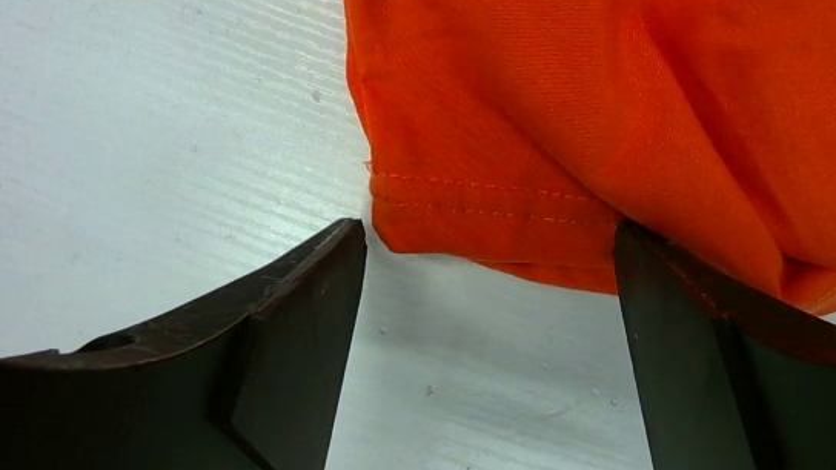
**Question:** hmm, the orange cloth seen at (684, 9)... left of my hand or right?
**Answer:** right

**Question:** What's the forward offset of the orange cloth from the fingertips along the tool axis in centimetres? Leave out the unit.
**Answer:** 3.0

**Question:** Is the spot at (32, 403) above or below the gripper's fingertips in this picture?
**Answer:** below

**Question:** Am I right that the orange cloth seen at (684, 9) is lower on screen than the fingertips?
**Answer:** no

